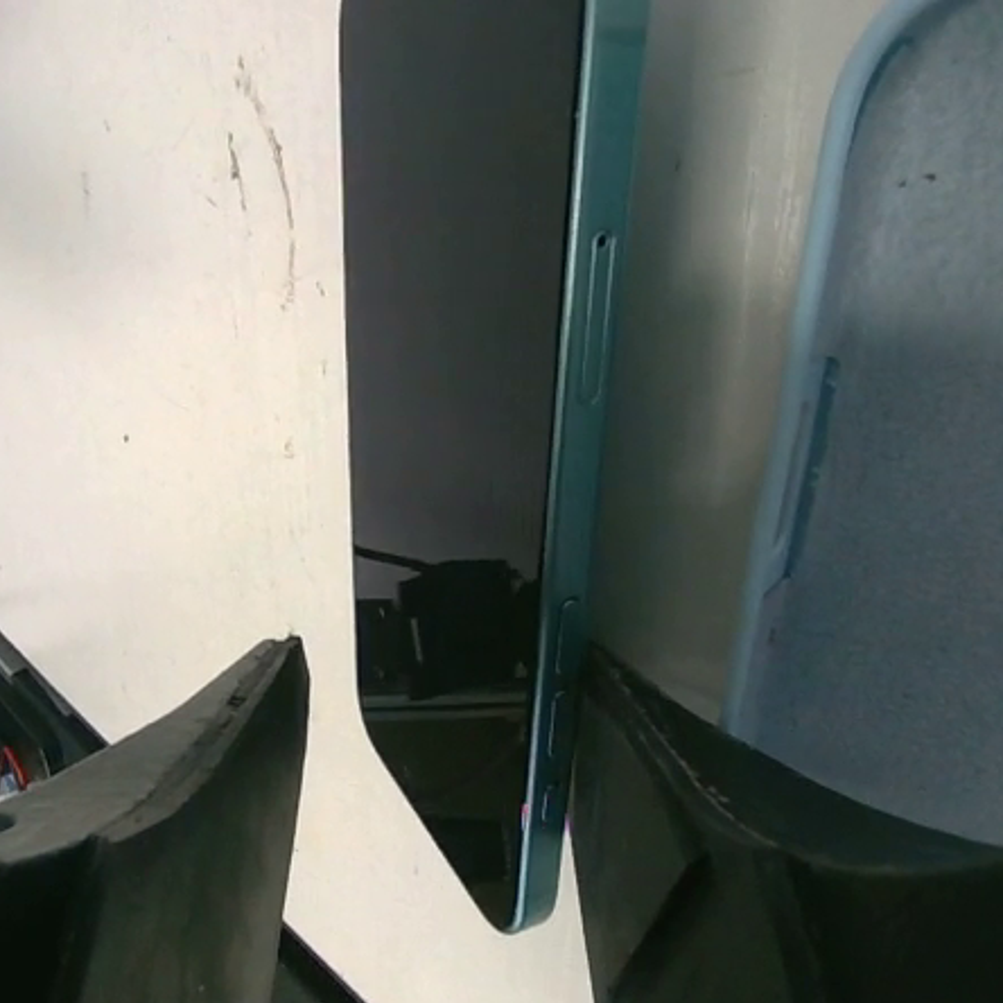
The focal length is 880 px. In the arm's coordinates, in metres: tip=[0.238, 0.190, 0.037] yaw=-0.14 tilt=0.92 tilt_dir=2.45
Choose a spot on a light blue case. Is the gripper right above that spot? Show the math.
Light blue case: at (947, 653)
Where the gripper would land: (432, 652)
Offset right in the picture ≈ 0.072 m
Offset up in the picture ≈ 0.026 m
Picture right, in the arm's axes = (cos(yaw), sin(yaw)) = (cos(-0.14), sin(-0.14)) = (0.990, -0.140)
Picture up, in the arm's axes = (-sin(yaw), cos(yaw)) = (0.140, 0.990)
Move = offset right × picture right + offset up × picture up = 0.072 × (0.990, -0.140) + 0.026 × (0.140, 0.990) = (0.075, 0.016) m
Goal = tip + move = (0.238, 0.190) + (0.075, 0.016) = (0.313, 0.206) m
Distance to move = √(0.075² + 0.016²) = 0.077 m
Lined up (within 0.02 m)? 0.077 ≥ 0.02, so no
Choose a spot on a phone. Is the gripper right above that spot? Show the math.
Phone: at (491, 114)
Where the gripper would land: (432, 652)
Offset right in the picture ≈ 0.008 m
Offset up in the picture ≈ 0.082 m
Picture right, in the arm's axes = (cos(yaw), sin(yaw)) = (cos(-0.14), sin(-0.14)) = (0.990, -0.140)
Picture up, in the arm's axes = (-sin(yaw), cos(yaw)) = (0.140, 0.990)
Move = offset right × picture right + offset up × picture up = 0.008 × (0.990, -0.140) + 0.082 × (0.140, 0.990) = (0.019, 0.080) m
Goal = tip + move = (0.238, 0.190) + (0.019, 0.080) = (0.257, 0.270) m
Distance to move = √(0.019² + 0.080²) = 0.082 m
Lined up (within 0.02 m)? 0.082 ≥ 0.02, so no
